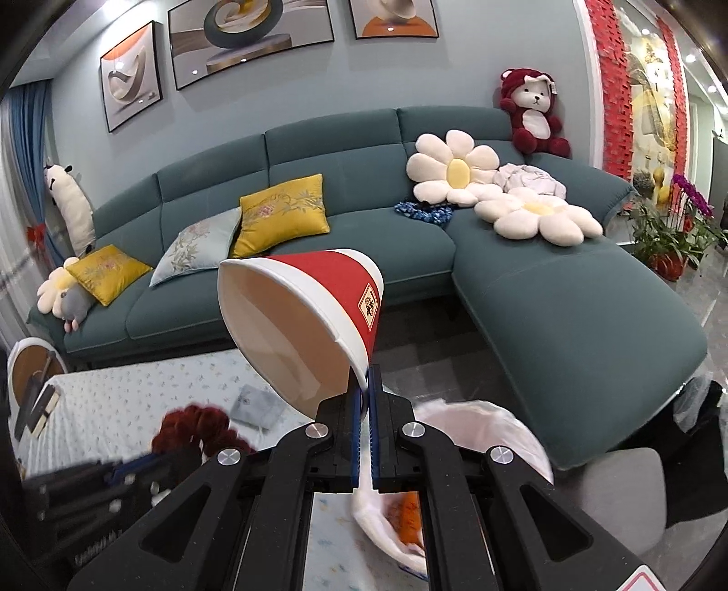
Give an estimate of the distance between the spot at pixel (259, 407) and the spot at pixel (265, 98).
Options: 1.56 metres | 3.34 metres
1.56 metres
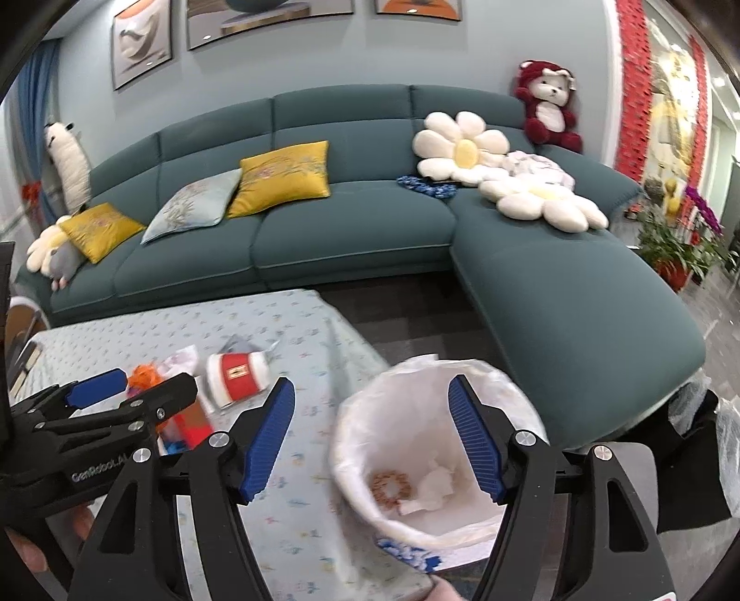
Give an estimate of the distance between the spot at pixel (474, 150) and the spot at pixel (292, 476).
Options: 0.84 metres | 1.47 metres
1.47 metres
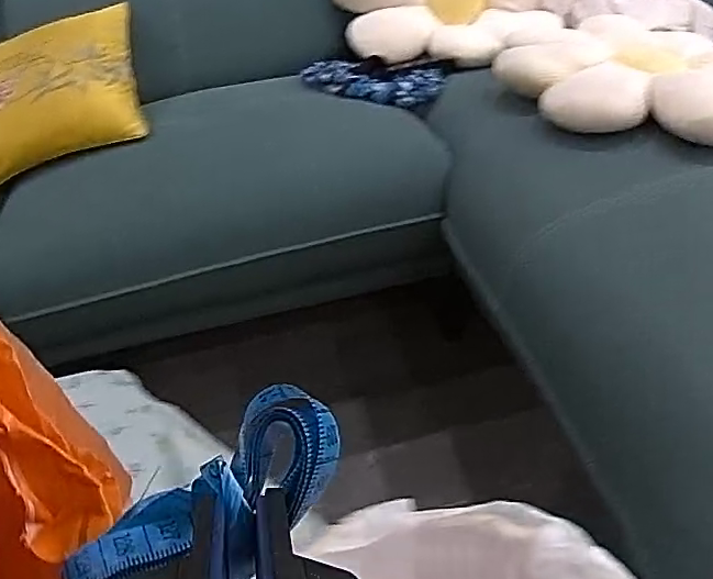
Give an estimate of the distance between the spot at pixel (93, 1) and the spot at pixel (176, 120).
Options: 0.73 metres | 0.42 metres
0.42 metres
